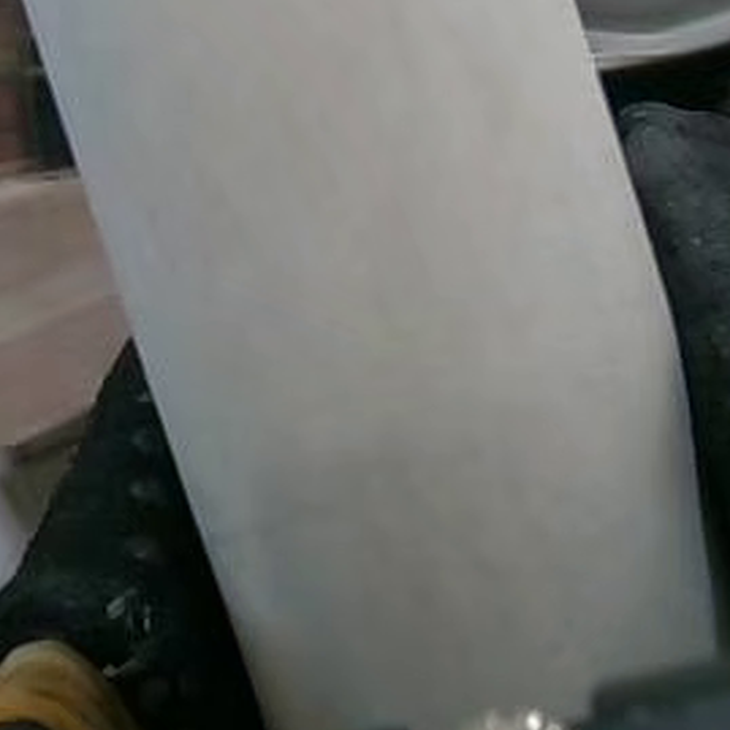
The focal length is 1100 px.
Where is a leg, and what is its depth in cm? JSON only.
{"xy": [308, 123], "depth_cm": 5.8}
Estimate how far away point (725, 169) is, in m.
0.075
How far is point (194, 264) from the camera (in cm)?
6.1
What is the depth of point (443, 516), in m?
0.060
